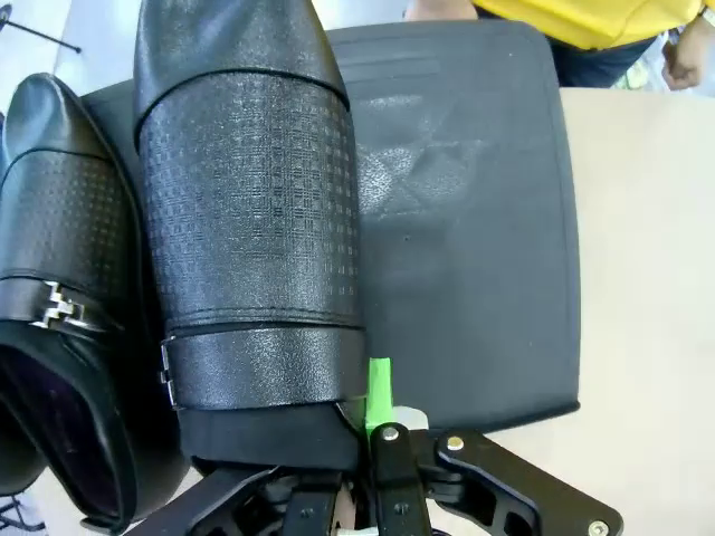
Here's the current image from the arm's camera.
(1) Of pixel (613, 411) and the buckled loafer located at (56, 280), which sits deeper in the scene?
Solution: Pixel (613, 411), by depth.
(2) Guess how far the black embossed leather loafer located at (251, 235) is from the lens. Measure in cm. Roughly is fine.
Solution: I'd say 10 cm.
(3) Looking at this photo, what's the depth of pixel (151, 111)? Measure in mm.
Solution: Estimated at 104 mm.
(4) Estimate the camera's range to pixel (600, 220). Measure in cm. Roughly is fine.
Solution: Its depth is about 31 cm.
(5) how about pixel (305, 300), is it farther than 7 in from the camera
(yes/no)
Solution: No
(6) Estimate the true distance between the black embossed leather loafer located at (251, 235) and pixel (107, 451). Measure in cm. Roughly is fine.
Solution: ~14 cm
